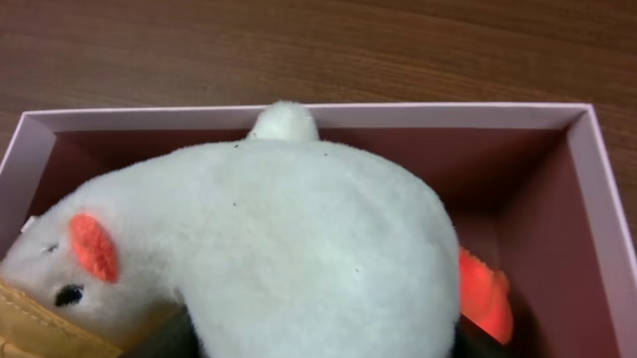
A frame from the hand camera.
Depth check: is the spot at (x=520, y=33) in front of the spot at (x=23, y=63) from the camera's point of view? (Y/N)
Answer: Y
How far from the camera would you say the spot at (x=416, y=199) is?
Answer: 81 millimetres
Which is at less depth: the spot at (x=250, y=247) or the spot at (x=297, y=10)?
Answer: The spot at (x=250, y=247)
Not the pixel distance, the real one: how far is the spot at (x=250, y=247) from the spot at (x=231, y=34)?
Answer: 226 millimetres
